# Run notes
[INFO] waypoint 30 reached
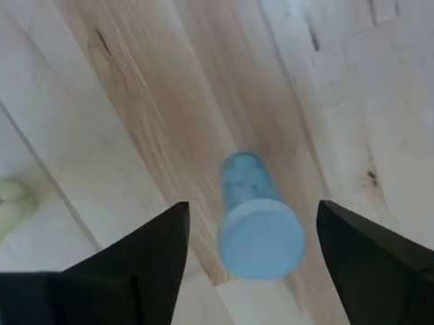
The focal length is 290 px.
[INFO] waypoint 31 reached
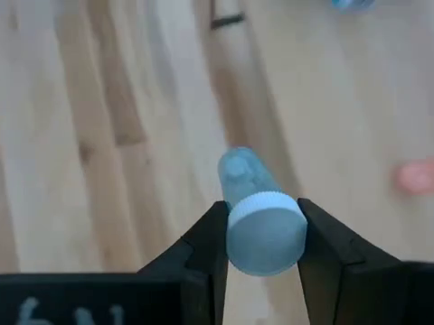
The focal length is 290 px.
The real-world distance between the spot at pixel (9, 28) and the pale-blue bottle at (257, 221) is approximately 44.5cm.
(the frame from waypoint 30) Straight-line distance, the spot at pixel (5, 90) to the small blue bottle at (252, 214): 12.2cm.
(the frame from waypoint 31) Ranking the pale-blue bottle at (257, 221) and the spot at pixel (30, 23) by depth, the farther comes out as the spot at pixel (30, 23).
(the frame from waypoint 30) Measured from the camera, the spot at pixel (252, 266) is 8.5cm away.
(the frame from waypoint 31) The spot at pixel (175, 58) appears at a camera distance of 37.5cm.
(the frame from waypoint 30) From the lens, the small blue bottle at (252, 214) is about 8.1cm away.
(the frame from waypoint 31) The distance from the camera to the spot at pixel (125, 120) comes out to 36.2cm.
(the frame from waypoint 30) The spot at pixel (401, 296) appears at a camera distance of 6.0cm.
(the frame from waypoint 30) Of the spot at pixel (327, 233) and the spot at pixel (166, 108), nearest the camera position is the spot at pixel (327, 233).
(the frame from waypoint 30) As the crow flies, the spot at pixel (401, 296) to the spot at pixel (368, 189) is 10.1cm.
